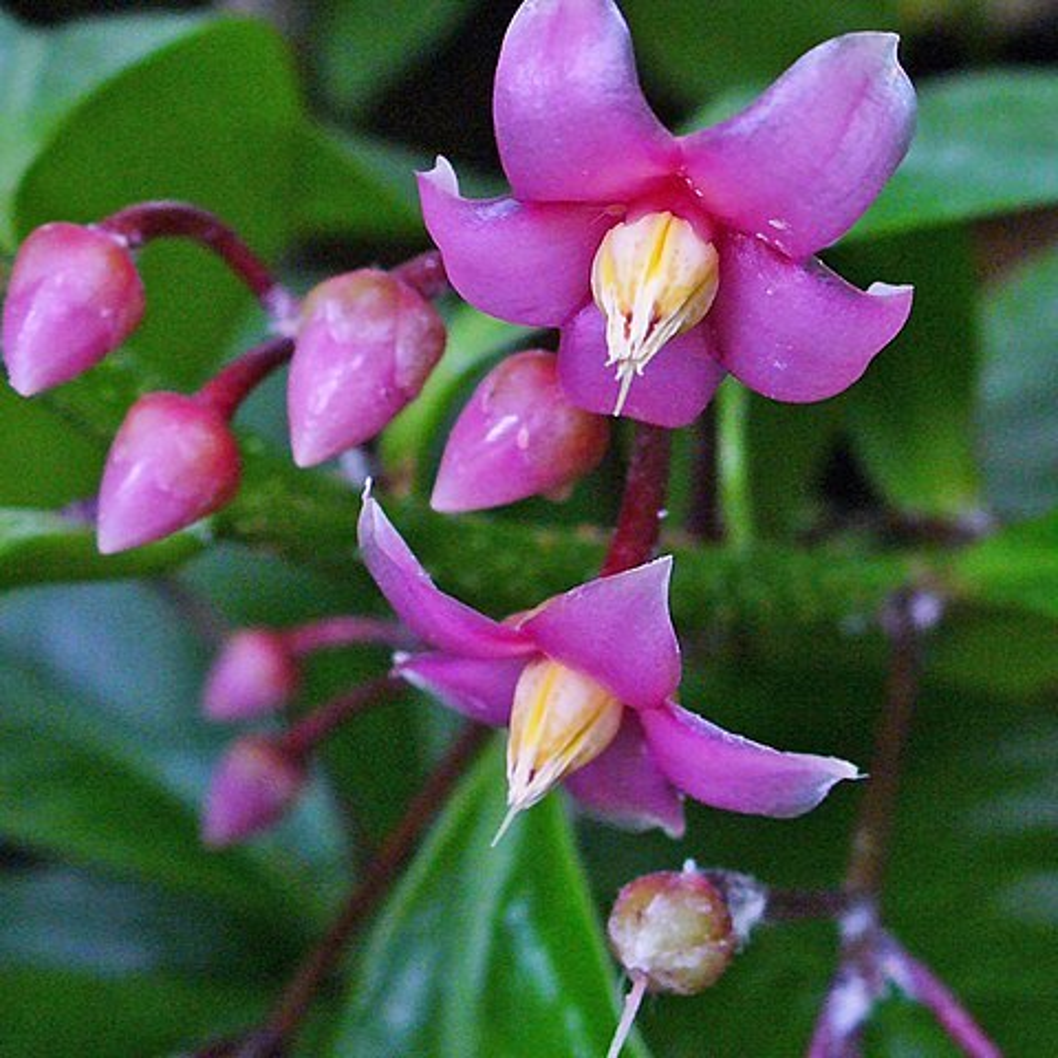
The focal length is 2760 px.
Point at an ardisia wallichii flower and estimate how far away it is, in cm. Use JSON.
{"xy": [589, 695], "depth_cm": 9.0}
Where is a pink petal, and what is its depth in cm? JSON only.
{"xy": [810, 146], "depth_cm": 8.2}
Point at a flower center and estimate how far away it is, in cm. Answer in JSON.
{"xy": [651, 289], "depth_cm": 8.5}
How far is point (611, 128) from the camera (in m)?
0.085
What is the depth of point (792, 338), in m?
0.086
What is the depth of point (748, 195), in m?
0.085
